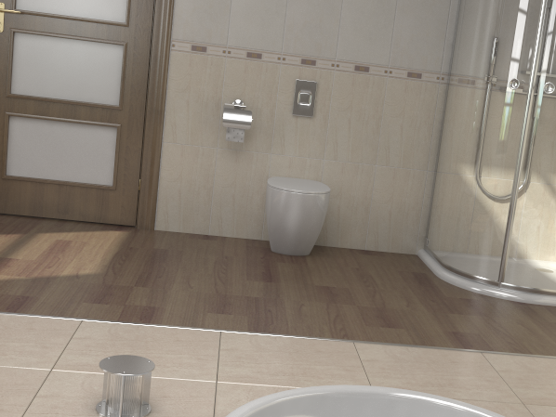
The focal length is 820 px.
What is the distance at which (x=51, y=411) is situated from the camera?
7.44 ft

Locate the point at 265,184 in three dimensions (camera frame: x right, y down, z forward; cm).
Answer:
(-7, -14, 471)

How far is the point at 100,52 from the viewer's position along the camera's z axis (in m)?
4.58

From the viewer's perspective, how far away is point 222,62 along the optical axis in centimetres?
458

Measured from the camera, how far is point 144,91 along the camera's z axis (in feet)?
15.1

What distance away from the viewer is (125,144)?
4.65 m

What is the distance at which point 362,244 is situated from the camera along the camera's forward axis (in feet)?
15.7

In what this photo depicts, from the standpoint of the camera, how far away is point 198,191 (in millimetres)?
4701

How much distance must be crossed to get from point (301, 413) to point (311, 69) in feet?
8.27

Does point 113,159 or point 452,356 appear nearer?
point 452,356

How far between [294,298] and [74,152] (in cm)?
174

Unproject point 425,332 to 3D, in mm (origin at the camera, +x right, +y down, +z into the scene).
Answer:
(600, 503, 3323)

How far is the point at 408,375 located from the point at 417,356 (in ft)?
0.73

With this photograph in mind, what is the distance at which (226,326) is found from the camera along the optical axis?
3140 millimetres

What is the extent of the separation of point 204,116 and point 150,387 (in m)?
2.49

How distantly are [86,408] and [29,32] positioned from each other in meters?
2.79

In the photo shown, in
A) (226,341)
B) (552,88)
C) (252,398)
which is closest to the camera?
(252,398)

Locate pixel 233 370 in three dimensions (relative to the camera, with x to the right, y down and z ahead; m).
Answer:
(-0.14, 0.53, 2.70)

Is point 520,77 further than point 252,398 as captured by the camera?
Yes

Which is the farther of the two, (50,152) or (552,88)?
(50,152)

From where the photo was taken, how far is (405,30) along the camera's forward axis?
459 cm

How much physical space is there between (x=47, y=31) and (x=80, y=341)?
2.28 metres

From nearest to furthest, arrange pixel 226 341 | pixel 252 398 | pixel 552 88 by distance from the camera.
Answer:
pixel 252 398 < pixel 226 341 < pixel 552 88
